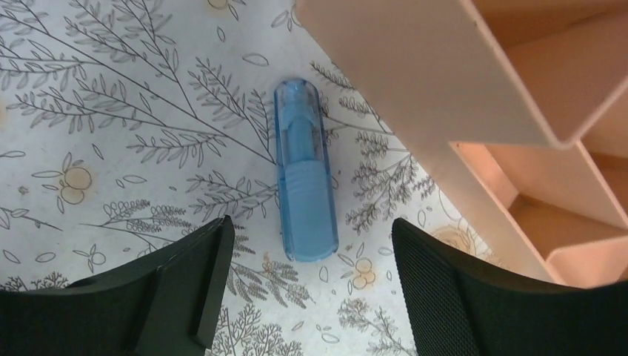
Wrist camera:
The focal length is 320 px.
Operator: I need to know: is the surface at [24, 76] over 20 centimetres from the camera?
Robot: Nope
Operator: How far is the surface at [398, 257] from me, looking through this camera in cm? Number only.
Robot: 13.5
Operator: Of the blue highlighter near [304, 185] and the peach rack near [415, 67], which is a longer way from the camera?
Robot: blue highlighter
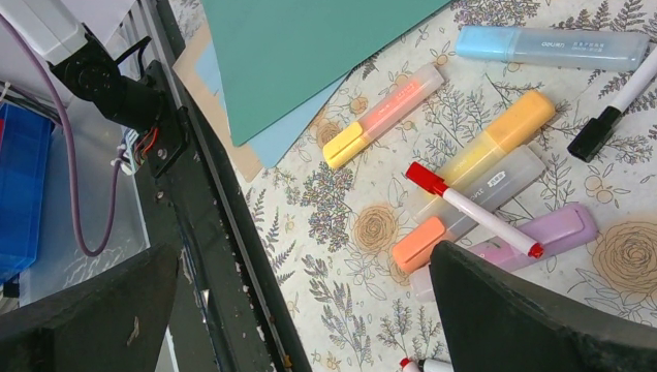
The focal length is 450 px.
Operator: I need to know: is the highlighters near [550, 47] over 21 centimetres from the camera?
Robot: Yep
Operator: How far is the surface at [179, 236] from me, looking through this camera in cm? Number only.
Robot: 51.3
Operator: Of the surface at [443, 158] and the surface at [88, 298], which is a longer way from the camera?
Robot: surface at [443, 158]
